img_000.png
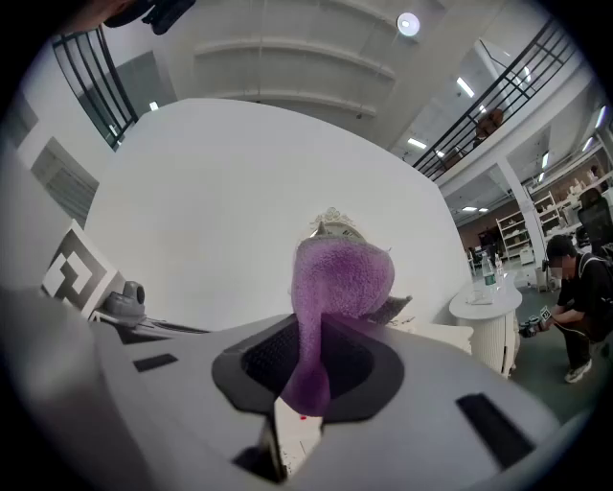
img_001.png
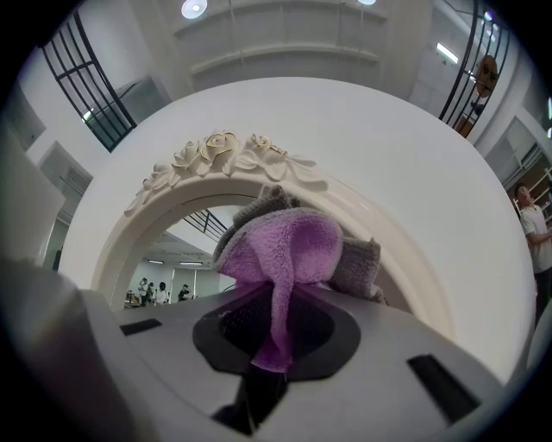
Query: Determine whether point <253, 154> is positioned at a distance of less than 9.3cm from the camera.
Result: No.
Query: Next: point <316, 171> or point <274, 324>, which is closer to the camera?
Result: point <274, 324>
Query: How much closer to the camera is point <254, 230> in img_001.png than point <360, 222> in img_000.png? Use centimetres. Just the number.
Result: 84.0
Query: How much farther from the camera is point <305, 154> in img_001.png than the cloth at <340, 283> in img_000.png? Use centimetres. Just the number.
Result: 4.7
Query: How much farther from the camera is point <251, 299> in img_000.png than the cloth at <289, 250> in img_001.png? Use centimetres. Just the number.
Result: 56.4
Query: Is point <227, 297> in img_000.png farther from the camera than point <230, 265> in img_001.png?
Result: Yes.
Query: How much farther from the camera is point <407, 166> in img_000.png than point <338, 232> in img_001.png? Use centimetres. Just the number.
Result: 128.4
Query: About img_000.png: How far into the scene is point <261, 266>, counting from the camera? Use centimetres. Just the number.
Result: 71.4
